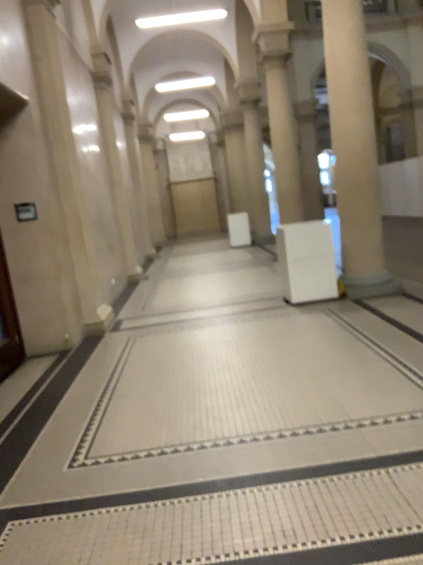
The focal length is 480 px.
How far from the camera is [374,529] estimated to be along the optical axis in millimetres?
1988

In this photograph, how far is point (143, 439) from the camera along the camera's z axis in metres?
3.04

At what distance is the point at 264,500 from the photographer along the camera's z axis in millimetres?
2264

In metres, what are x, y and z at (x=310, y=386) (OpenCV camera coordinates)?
(0.72, 0.77, 3.50)

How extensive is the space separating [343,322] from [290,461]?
2676 mm

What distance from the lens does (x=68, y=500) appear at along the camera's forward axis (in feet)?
8.11

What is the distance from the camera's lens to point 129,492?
2.48 metres

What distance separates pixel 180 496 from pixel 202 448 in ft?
1.52

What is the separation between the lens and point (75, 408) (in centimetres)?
368

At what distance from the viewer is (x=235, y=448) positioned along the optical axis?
278 centimetres

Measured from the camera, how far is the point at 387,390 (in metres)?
3.24

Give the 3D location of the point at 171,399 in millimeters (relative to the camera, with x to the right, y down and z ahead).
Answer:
(-306, 896, 3615)

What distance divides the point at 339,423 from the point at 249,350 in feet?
5.50

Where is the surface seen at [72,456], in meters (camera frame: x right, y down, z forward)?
(-0.86, 1.08, 2.93)

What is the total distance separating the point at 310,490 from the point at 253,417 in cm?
87

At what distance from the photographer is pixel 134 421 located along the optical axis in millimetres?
3316
